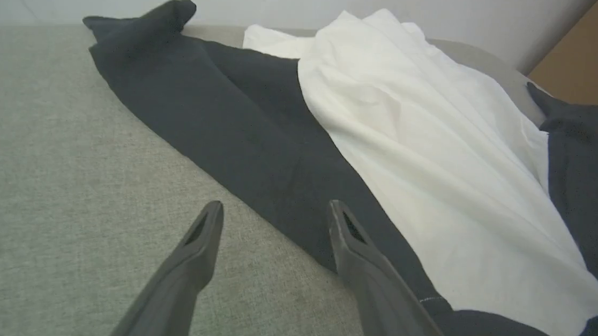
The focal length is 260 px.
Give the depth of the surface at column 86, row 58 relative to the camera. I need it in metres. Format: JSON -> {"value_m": 0.234}
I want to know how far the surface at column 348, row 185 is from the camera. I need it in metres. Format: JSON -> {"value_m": 0.188}
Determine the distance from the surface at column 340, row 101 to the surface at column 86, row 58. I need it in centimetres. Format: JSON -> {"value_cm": 24.0}
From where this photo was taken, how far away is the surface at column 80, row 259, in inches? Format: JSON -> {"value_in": 4.9}
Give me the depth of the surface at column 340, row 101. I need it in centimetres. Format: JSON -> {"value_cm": 23.4}
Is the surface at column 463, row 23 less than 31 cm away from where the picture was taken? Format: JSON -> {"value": false}
